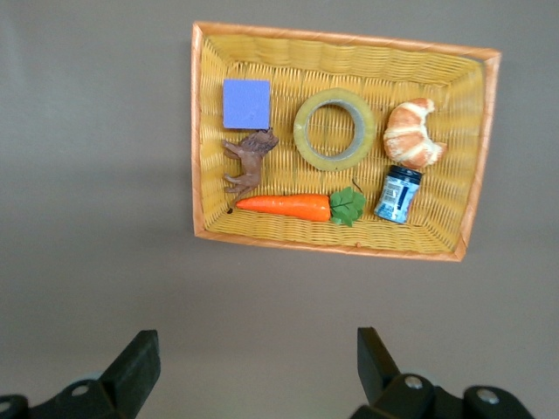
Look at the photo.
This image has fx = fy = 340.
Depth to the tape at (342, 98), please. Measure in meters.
That's 0.449 m.

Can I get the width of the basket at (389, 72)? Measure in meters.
Best guess: 0.391 m.

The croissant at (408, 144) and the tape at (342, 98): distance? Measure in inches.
My estimate is 4.4 in.

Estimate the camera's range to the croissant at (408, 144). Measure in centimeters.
Somewhere near 46.4 cm.

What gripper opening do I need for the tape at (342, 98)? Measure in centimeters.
About 10.8 cm, judging by the image.

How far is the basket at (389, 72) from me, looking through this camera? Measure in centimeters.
46.7 cm.

